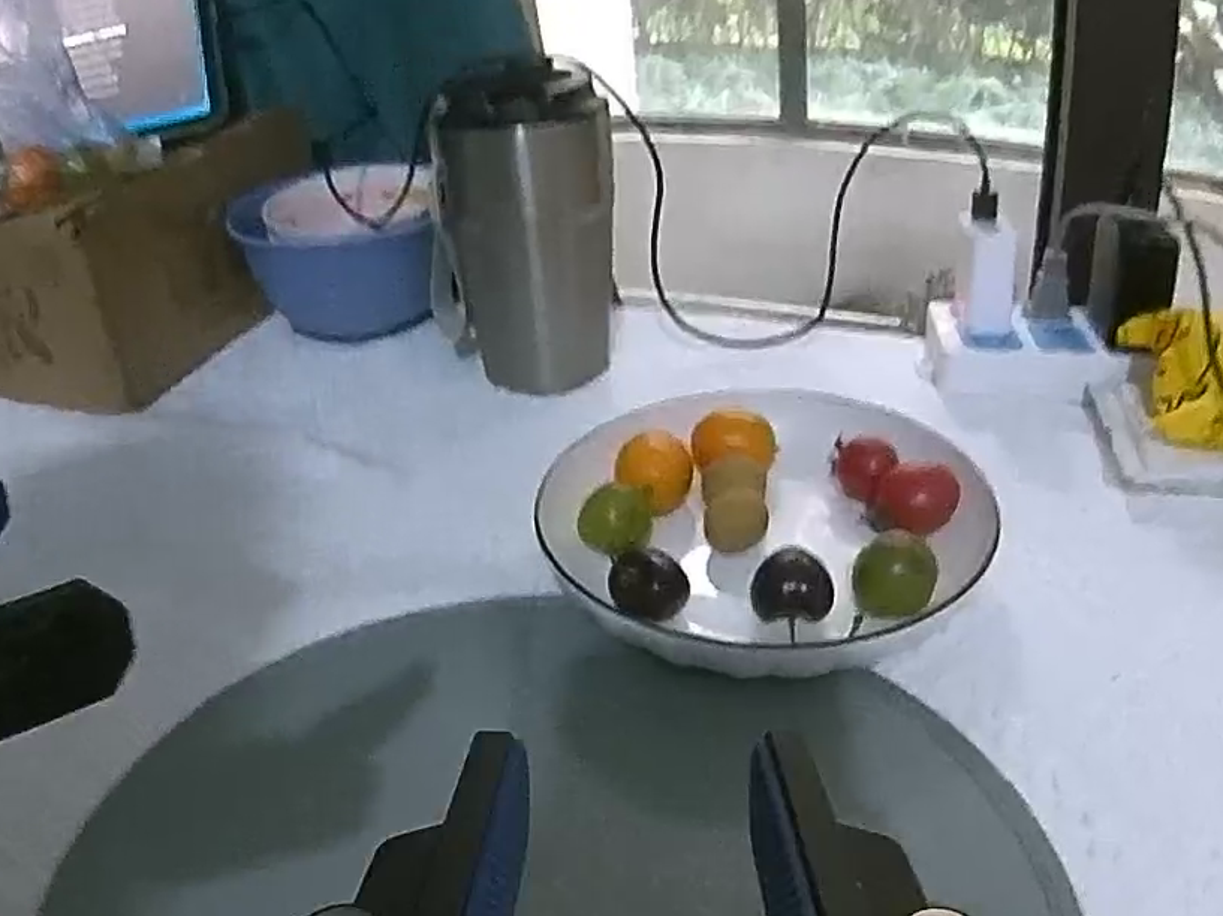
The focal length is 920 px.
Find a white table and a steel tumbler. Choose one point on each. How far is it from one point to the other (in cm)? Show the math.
White table: pixel (1130, 675), depth ≈ 29.7 cm
Steel tumbler: pixel (524, 234), depth ≈ 44.0 cm
Offset across the image ≈ 30.7 cm
Depth offset = 44.0 - 29.7 = 14.3 cm
Total distance = √(offset across the image² + depth offset²) = √(30.7² + 14.3²) = 33.9 cm
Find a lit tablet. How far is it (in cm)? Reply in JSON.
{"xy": [75, 39], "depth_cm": 49.8}
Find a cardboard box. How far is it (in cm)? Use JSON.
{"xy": [83, 286], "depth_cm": 44.1}
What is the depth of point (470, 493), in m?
0.419
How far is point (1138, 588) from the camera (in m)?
0.335
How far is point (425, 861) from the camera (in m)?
0.093
